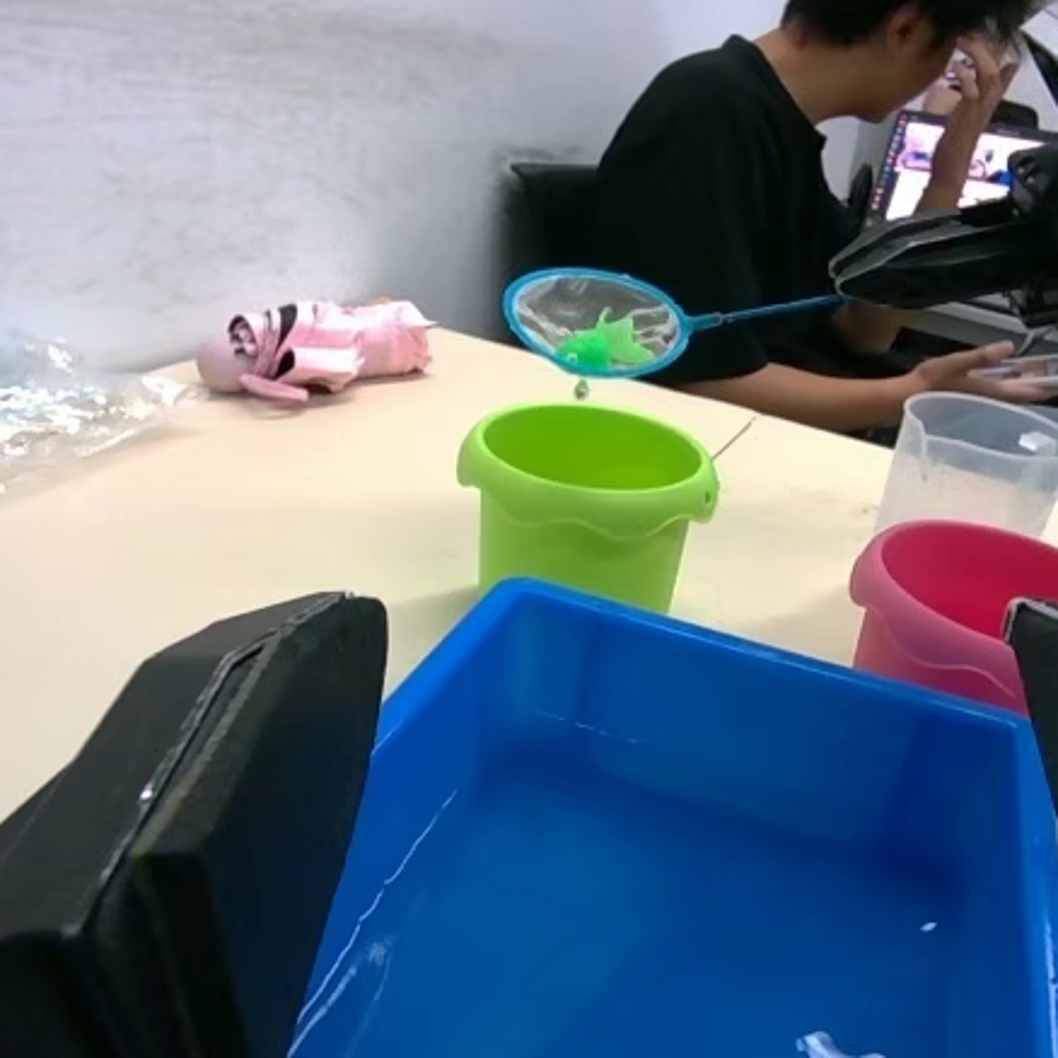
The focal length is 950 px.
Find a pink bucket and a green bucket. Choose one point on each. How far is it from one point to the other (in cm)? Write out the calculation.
Pink bucket: pixel (940, 561), depth: about 42.3 cm
Green bucket: pixel (634, 496), depth: about 38.2 cm
Difference across the image: about 13.8 cm
Depth difference = 42.3 - 38.2 = 4.1 cm
Straight-line distance = sqrt(difference across the image^2 + depth difference^2) = sqrt(13.8^2 + 4.1^2) = 14.4 cm
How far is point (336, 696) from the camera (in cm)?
8.4
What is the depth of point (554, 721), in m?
0.350
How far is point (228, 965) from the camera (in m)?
0.063
